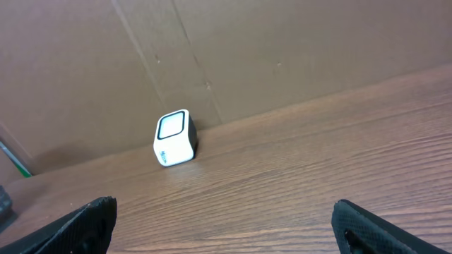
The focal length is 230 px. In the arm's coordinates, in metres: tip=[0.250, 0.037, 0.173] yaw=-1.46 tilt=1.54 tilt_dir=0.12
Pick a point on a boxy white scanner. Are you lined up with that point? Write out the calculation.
Boxy white scanner: pixel (176, 136)
Spot straight below the gripper: below the image
Offset right in the image ≈ -0.167 m
Offset up in the image ≈ 0.393 m
Image right, in the arm's axes = (cos(yaw), sin(yaw)) = (cos(-1.46), sin(-1.46)) = (0.111, -0.994)
Image up, in the arm's axes = (-sin(yaw), cos(yaw)) = (0.994, 0.111)
Move = offset right × image right + offset up × image up = -0.167 × (0.111, -0.994) + 0.393 × (0.994, 0.111) = (0.372, 0.210) m
Target = tip + move = (0.250, 0.037) + (0.372, 0.210) = (0.622, 0.247) m
Length of the move = √(0.372² + 0.210²) = 0.427 m
Lined up (within 0.02 m)? 0.427 ≥ 0.02, so no
